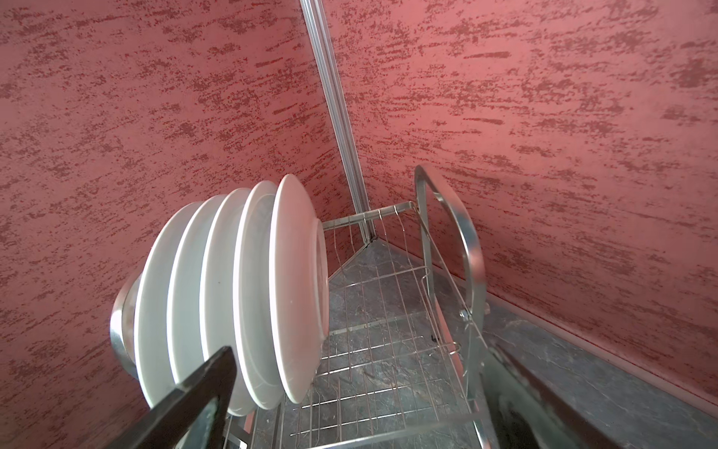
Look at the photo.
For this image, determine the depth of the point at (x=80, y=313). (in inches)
~16.8 inches
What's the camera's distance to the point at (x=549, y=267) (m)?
~0.464 meters
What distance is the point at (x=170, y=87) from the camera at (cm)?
~42.1 centimeters
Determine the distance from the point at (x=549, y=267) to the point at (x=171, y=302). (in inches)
~22.2 inches
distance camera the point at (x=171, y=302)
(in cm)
~16.6 centimeters
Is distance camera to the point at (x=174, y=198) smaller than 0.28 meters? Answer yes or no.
no
